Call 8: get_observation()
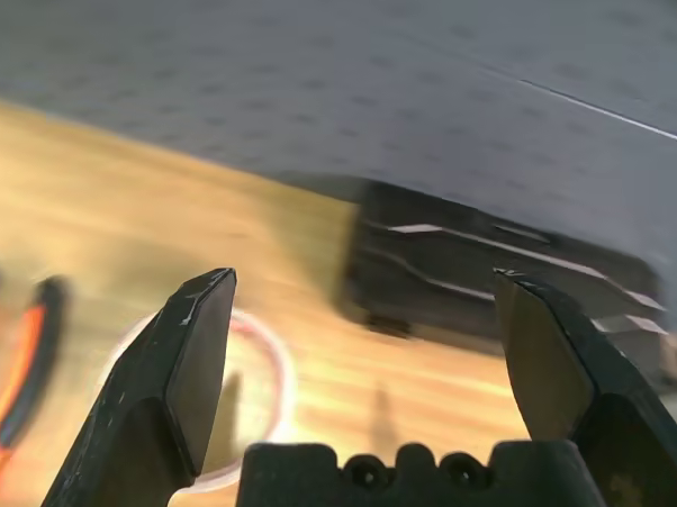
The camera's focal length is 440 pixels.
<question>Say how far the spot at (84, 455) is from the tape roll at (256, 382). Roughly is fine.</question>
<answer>about 0.17 meters</answer>
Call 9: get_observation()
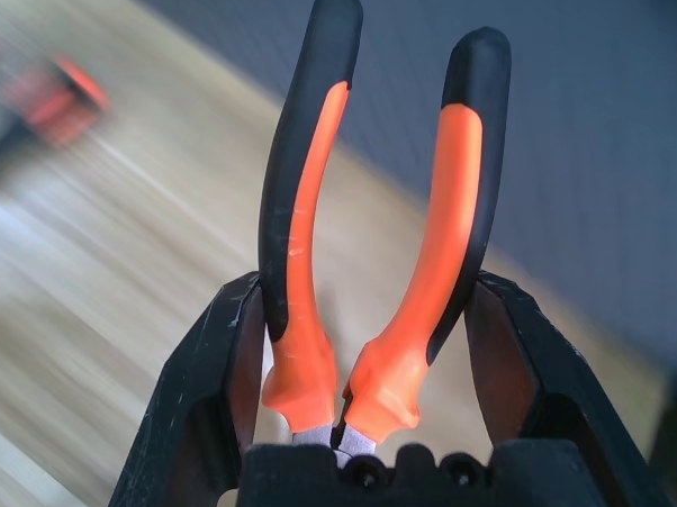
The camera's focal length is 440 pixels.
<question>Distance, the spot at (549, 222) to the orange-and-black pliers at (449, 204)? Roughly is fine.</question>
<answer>about 0.17 meters</answer>
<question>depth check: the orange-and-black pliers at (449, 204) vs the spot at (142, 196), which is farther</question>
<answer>the spot at (142, 196)</answer>
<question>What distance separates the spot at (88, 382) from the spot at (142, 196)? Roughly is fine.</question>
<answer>about 0.10 meters</answer>
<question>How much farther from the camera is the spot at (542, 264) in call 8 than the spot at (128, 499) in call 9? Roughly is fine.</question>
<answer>0.20 meters</answer>
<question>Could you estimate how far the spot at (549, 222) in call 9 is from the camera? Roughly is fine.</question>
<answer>about 0.24 meters</answer>
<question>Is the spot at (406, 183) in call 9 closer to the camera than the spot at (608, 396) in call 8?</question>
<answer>no</answer>
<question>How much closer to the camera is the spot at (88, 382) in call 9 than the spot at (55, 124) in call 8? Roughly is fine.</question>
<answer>0.06 meters</answer>
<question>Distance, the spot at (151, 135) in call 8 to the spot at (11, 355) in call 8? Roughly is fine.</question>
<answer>about 0.14 meters</answer>
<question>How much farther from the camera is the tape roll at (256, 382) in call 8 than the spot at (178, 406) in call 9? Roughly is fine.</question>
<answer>0.16 meters</answer>
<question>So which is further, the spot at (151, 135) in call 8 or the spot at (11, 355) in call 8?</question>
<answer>the spot at (151, 135) in call 8</answer>
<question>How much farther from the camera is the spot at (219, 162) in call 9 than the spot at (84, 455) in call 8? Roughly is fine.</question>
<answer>0.20 meters</answer>
